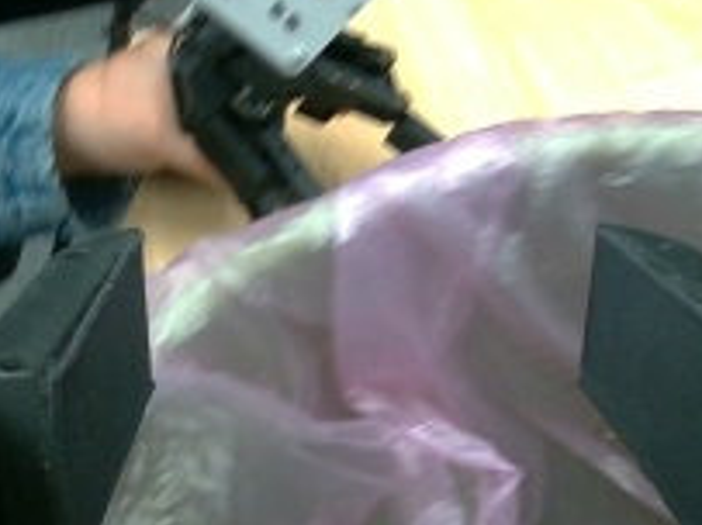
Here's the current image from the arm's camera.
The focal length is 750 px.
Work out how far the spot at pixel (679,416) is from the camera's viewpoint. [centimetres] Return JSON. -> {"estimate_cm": 8.4}
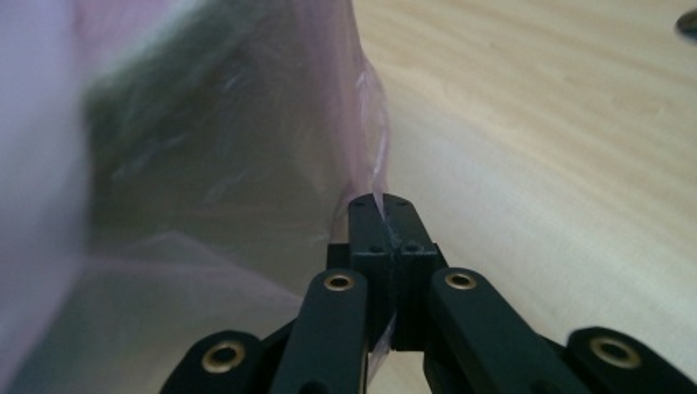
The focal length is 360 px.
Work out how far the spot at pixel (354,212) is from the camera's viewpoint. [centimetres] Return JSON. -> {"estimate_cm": 11.0}
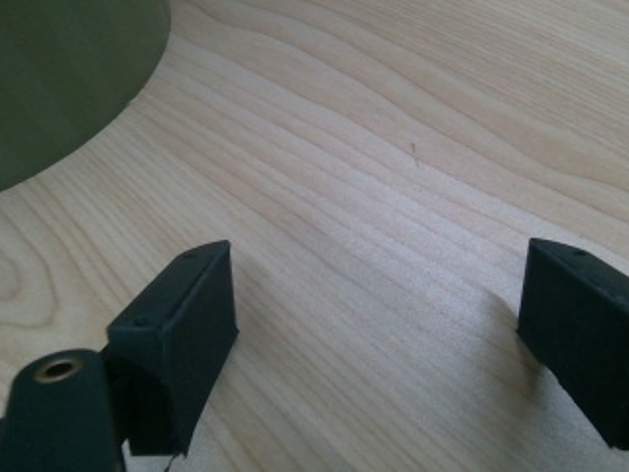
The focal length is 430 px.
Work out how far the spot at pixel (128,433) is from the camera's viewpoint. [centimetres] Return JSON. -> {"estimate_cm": 6.4}
